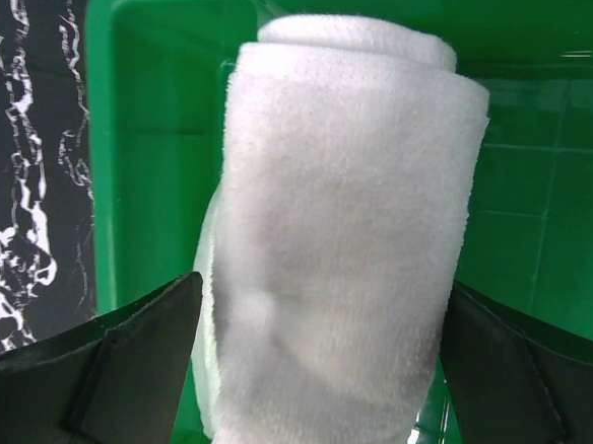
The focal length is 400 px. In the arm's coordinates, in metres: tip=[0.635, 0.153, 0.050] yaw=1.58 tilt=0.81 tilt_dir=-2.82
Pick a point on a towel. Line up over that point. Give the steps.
Towel: at (355, 128)
Spot straight below the gripper: (313, 281)
Error right in the picture ≈ 0.024 m
Error up in the picture ≈ 0.050 m
Picture right, in the arm's axes = (cos(yaw), sin(yaw)) = (cos(1.58), sin(1.58)) = (-0.009, 1.000)
Picture up, in the arm's axes = (-sin(yaw), cos(yaw)) = (-1.000, -0.009)
Move = error right × picture right + error up × picture up = 0.024 × (-0.009, 1.000) + 0.050 × (-1.000, -0.009) = (-0.050, 0.024) m
Target = tip + move = (0.635, 0.153) + (-0.050, 0.024) = (0.585, 0.177) m
Length of the move = √((-0.050)² + 0.024²) = 0.055 m
Lined up to begin with (within 0.02 m)? 0.055 ≥ 0.02, so no
